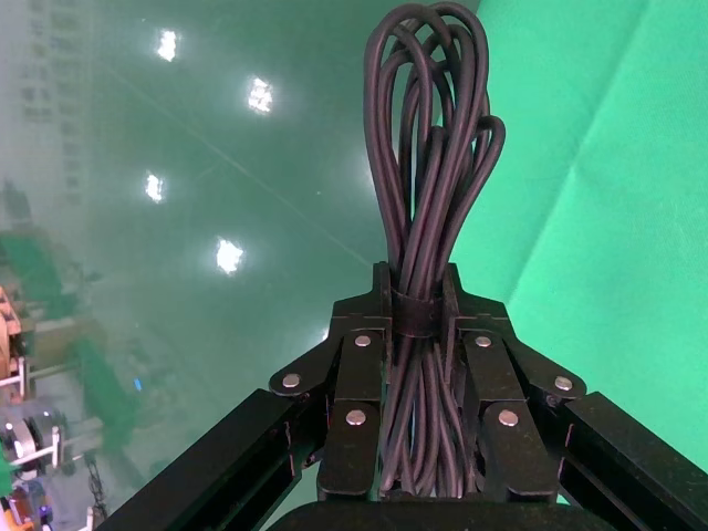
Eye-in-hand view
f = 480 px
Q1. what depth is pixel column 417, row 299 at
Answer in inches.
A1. Roughly 5.8 inches.

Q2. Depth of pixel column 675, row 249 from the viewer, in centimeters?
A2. Roughly 28.4 centimeters.

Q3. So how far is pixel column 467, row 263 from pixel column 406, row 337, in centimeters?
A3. Roughly 25.9 centimeters.

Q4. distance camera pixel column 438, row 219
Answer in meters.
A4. Roughly 0.143 meters.

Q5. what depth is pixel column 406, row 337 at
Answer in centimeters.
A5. Roughly 15.0 centimeters.

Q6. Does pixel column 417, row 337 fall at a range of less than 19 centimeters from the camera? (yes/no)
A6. Yes.

